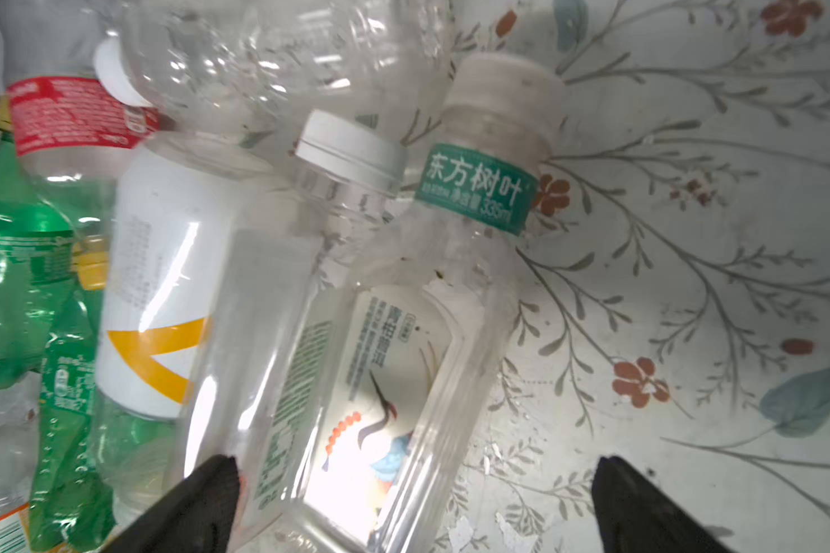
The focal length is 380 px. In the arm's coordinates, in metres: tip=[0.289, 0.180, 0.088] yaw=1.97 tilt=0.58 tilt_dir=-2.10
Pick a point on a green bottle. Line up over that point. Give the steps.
Green bottle: pixel (8, 238)
Where the gripper would land: (439, 438)
Error right in the picture ≈ -0.256 m
Error up in the picture ≈ 0.061 m
Picture right, in the arm's axes = (cos(yaw), sin(yaw)) = (cos(1.97), sin(1.97)) = (-0.389, 0.921)
Picture up, in the arm's axes = (-sin(yaw), cos(yaw)) = (-0.921, -0.389)
Move = error right × picture right + error up × picture up = -0.256 × (-0.389, 0.921) + 0.061 × (-0.921, -0.389) = (0.043, -0.260) m
Target = tip + move = (0.289, 0.180) + (0.043, -0.260) = (0.332, -0.080) m
Length of the move = √(0.043² + (-0.260)²) = 0.264 m
Lined up before moving (within 0.02 m)? 0.264 ≥ 0.02, so no
